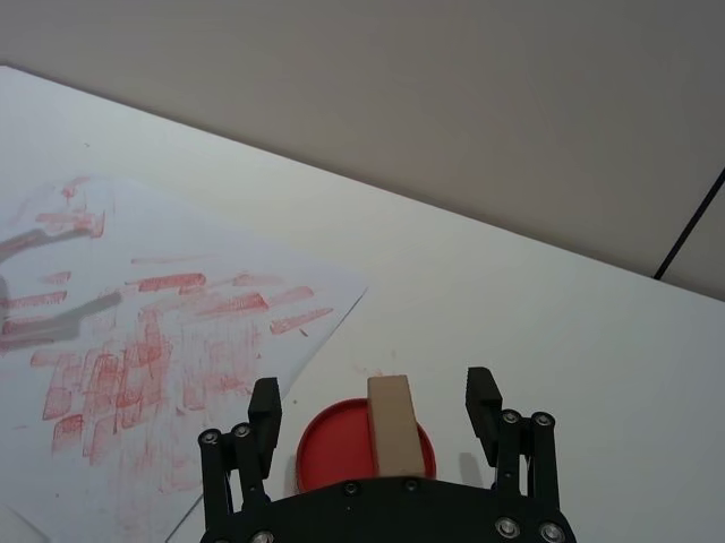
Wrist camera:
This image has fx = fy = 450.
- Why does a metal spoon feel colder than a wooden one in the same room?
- Metal conducts heat away from your hand faster than wood does.
- The paper at column 136, row 339 from the surface at column 627, row 453, distance?
- 0.275 m
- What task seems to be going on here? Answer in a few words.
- Stamping red marks with a block
- Find the distance between the paper at column 136, row 339 and the camera.
- 0.258 m
- Using depth, how far is the surface at column 30, row 284 from the surface at column 95, row 423?
- 0.128 m
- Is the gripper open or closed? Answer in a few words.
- It is open.
- What's the depth to the surface at column 34, row 506?
- 0.187 m
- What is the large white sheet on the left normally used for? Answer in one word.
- Drawing
